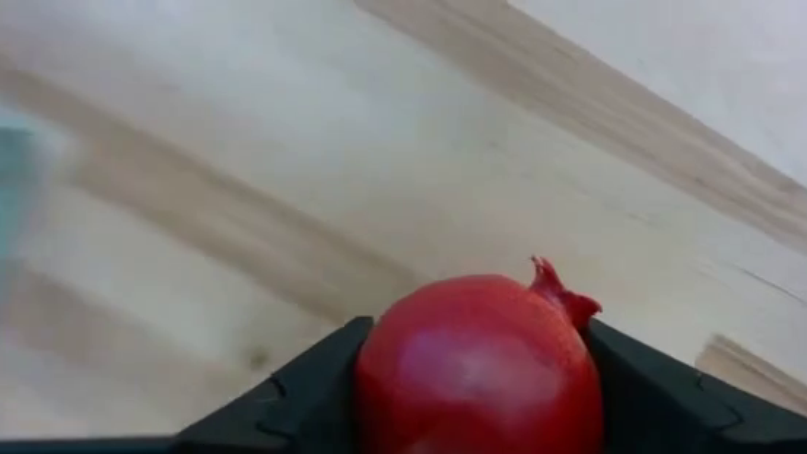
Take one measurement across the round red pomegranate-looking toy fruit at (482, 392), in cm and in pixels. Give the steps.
Actual size ≈ 4.3 cm
Edge pixels: (355, 396), (598, 390)
Size in pixels = √((598 − 355)² + (396 − 390)²) = 243 px
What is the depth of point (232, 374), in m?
0.15
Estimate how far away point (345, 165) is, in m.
0.13
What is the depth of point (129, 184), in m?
0.14
